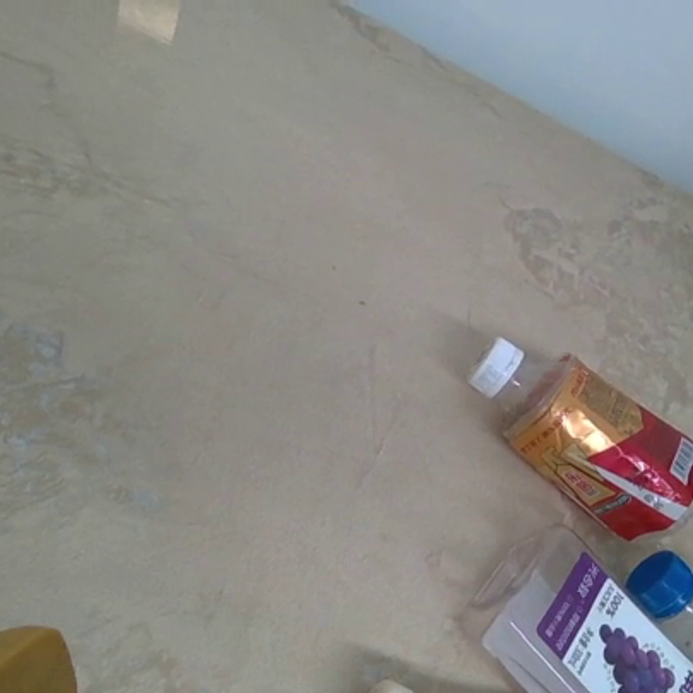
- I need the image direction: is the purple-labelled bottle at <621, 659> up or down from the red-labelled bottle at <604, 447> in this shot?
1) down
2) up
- 1)
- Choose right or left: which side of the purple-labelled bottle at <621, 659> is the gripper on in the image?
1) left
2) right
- 1)
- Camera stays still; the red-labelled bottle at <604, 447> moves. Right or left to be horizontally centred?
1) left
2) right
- 1)
